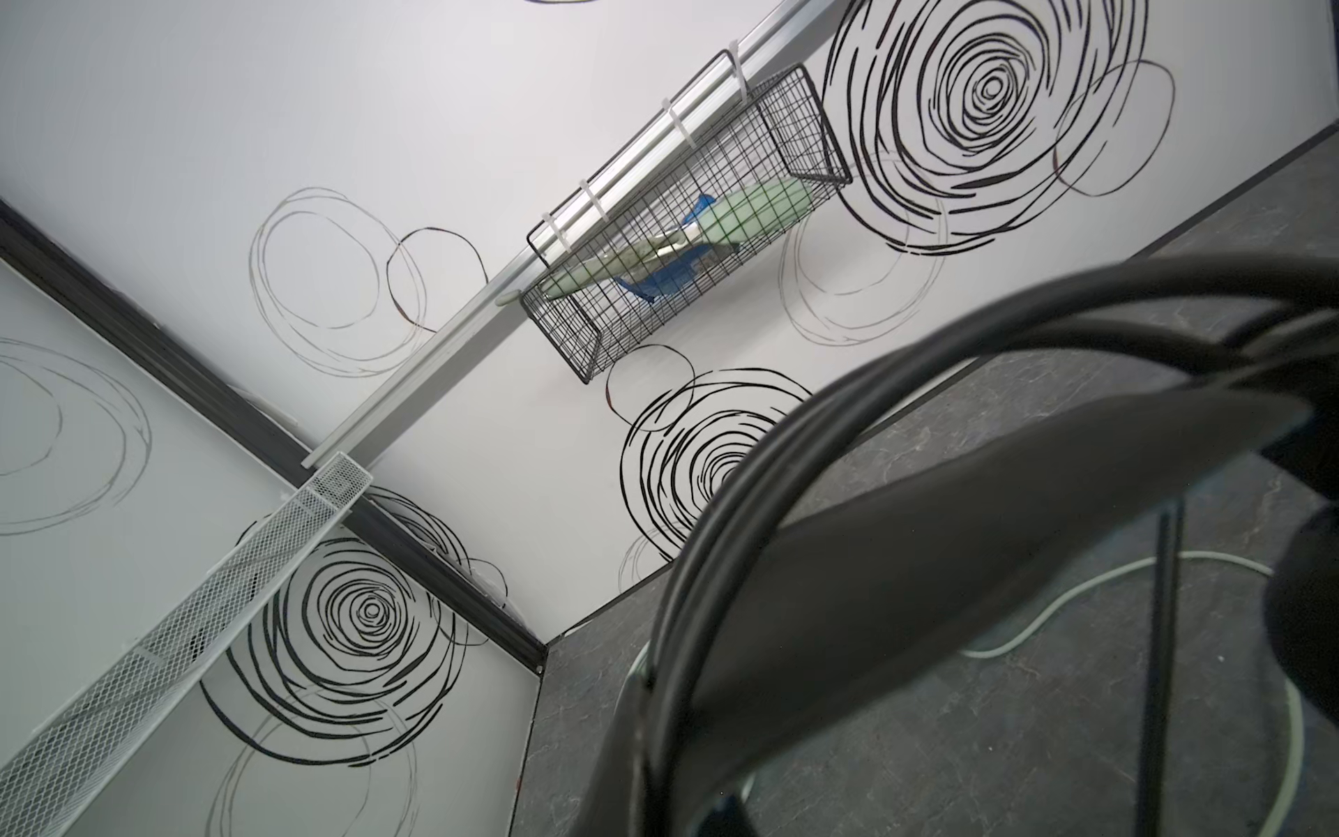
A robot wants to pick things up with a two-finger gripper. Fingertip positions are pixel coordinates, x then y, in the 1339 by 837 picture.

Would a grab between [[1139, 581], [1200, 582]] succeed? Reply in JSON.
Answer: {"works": true}

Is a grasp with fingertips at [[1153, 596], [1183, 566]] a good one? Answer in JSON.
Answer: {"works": false, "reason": "too_narrow"}

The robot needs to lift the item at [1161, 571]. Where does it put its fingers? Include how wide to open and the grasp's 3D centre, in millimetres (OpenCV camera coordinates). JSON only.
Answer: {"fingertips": [[1133, 576], [1207, 587]], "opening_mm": 34, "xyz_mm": [336, 97, 310]}

